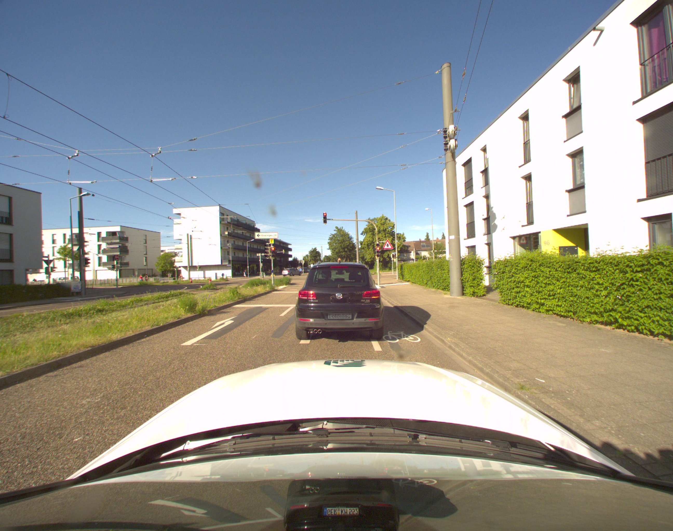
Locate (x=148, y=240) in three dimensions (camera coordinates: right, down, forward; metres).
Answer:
(-51.50, -6.30, 67.22)

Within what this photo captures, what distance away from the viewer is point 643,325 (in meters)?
4.47

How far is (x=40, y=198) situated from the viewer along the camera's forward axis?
22.2 meters

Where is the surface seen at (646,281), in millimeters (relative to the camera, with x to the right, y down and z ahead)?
(5209, 302, 4302)

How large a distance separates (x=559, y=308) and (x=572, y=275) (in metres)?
0.97

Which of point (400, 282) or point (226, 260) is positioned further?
point (226, 260)

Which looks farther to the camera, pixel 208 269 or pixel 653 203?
pixel 208 269

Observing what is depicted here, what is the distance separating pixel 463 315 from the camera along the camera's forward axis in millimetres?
6836

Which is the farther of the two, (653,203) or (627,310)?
(653,203)

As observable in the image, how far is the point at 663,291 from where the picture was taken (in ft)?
13.6

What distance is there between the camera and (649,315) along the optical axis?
4351mm

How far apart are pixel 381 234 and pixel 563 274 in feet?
143

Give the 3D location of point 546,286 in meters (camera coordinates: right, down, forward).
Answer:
(5.32, 0.57, 6.52)

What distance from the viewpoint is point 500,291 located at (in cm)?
845

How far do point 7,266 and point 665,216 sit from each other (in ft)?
123

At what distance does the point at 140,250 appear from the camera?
64.7 meters

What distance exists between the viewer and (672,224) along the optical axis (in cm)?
661

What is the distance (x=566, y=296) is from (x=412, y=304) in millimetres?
4231

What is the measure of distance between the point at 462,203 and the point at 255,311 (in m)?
15.7

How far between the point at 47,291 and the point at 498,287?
98.0 ft

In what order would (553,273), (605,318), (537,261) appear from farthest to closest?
(537,261), (553,273), (605,318)

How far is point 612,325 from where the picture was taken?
16.8ft

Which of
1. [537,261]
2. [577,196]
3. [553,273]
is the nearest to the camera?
[553,273]
